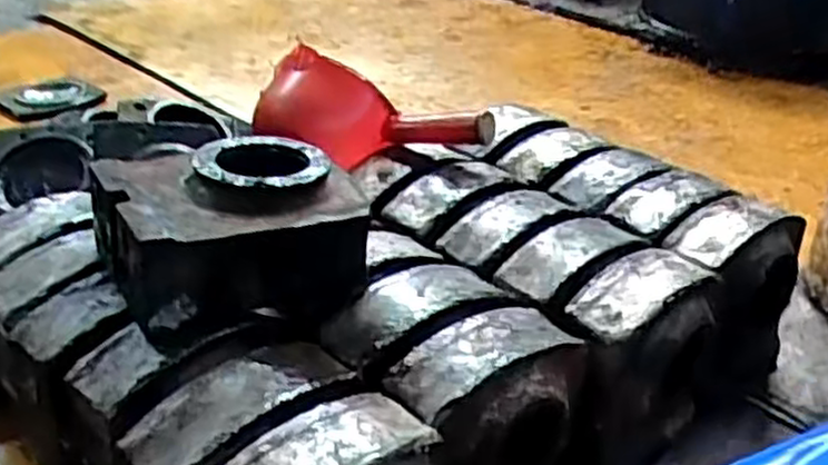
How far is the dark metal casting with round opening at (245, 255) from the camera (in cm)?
65.8
